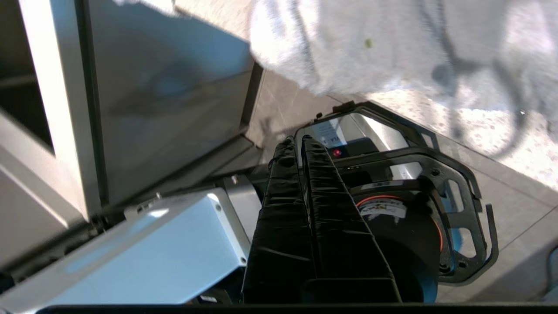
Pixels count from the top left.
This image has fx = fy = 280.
Of point (181, 250) and point (90, 132), which sits deeper in the scene?
Point (90, 132)
Say which is nearer to the lens: point (138, 105) or point (356, 54).
Point (356, 54)
What's the 3D distance point (90, 132) to point (138, 105)?
Roughly 0.138m
